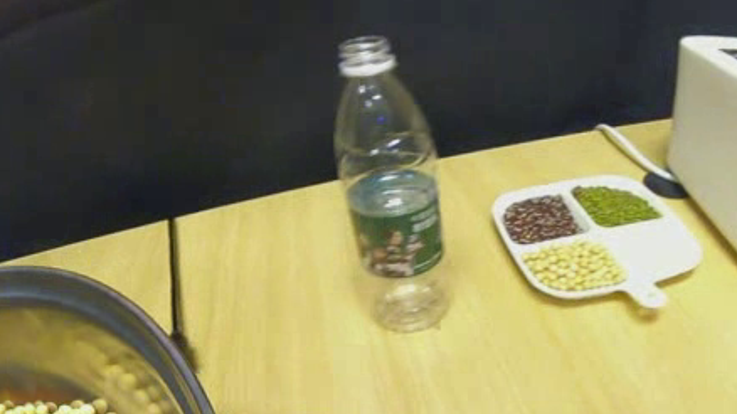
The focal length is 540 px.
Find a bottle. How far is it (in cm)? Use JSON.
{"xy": [384, 140], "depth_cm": 30.0}
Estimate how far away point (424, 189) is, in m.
0.322
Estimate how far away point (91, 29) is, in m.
0.517
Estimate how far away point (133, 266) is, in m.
0.550
